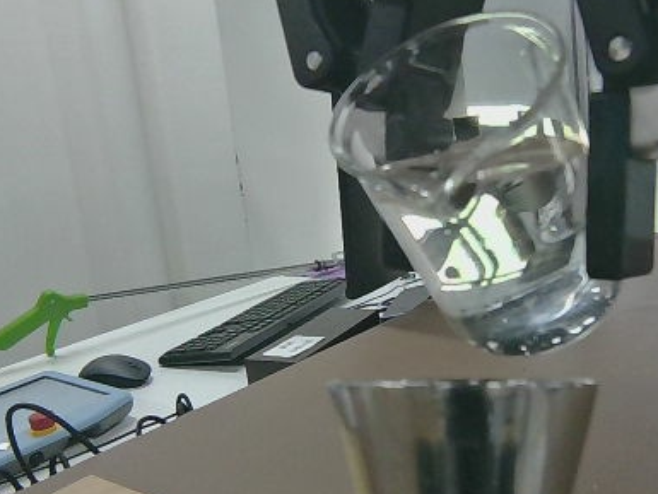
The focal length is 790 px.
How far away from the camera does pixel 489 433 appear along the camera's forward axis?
125mm

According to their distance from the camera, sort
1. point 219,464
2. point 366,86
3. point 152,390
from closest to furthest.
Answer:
1. point 366,86
2. point 219,464
3. point 152,390

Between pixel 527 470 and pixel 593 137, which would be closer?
pixel 527 470

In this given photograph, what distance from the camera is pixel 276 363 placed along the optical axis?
39.57 inches

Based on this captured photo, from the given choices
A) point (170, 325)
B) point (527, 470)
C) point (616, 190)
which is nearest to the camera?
point (527, 470)

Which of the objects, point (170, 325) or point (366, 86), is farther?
point (170, 325)

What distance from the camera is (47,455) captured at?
0.939 m

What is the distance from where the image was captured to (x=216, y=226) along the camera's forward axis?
2.602m

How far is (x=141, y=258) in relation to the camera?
2.780 metres

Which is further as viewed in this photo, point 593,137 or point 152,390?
point 152,390

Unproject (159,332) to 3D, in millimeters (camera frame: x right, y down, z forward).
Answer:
(-303, 155, 1462)

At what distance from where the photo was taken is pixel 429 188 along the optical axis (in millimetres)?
176

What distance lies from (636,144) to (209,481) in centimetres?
52.5

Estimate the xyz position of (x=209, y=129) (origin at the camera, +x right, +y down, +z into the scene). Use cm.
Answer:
(-36.9, -36.6, 253.1)

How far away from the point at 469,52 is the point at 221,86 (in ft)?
7.756

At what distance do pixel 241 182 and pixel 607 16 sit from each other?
237.5 cm

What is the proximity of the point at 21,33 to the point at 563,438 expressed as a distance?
286.8 cm

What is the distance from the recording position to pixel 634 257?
0.569ft

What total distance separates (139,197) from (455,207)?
264.7 cm

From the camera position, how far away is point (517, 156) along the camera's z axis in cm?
16.7

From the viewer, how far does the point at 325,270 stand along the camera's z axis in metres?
1.710

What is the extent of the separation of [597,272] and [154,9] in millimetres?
2559

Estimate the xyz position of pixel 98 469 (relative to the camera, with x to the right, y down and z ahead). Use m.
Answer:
(-0.190, 0.184, 0.671)
